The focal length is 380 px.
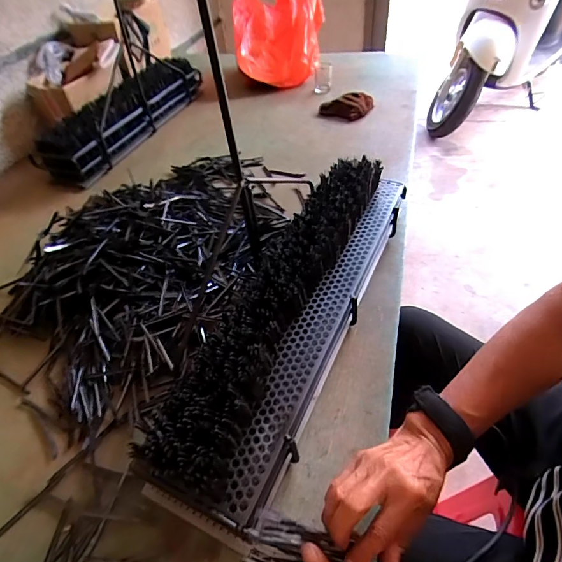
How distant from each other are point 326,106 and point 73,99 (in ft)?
2.175

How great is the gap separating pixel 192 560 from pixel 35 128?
3.842 ft

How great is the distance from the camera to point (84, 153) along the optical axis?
870 mm

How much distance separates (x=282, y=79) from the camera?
117.9cm

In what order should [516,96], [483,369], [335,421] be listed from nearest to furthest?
1. [483,369]
2. [335,421]
3. [516,96]

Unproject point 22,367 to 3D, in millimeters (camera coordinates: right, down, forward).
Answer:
(-398, 134, 586)

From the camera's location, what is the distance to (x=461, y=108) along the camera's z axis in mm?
1878

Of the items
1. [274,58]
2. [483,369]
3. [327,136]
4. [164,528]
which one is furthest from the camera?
[274,58]

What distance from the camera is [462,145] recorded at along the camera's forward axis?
1.889 m

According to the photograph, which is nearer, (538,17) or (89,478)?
(89,478)

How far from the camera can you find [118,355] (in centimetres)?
55.7

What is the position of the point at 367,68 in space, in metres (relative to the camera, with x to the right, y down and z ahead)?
(0.271, -0.663, 1.188)

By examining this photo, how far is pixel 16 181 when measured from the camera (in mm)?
907

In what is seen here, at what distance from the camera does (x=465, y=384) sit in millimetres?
369

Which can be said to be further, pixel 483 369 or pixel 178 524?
pixel 178 524

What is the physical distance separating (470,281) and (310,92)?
84.0cm

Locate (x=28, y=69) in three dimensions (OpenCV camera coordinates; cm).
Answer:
(-66.9, -56.3, 101.1)

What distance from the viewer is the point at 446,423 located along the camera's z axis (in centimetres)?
35.4

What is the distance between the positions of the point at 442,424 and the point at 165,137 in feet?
3.244

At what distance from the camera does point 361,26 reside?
5.602 feet

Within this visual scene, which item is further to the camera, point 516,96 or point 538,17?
point 516,96

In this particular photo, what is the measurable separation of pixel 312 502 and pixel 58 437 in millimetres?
341

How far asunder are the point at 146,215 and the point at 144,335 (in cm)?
22.1
